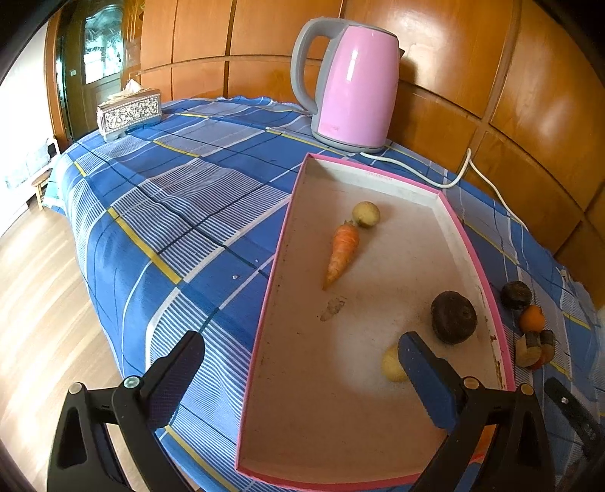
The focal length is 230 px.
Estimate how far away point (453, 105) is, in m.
0.337
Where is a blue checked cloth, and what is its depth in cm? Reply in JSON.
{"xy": [182, 212], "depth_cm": 20.7}
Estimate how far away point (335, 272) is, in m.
0.171
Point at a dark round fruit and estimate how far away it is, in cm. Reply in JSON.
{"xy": [453, 317], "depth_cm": 14.1}
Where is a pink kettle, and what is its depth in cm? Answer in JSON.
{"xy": [352, 87], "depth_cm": 28.3}
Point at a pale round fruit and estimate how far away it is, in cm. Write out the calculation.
Location: (366, 214)
Opposite edges: (351, 214), (380, 214)
Span in pixels = 380 − 351 = 29 px
Physical span ≈ 2.8 cm
Distance from the camera = focal length × physical span / span in pixels = 230 × 2.8 / 29 = 22.2 cm
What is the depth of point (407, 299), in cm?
17.3
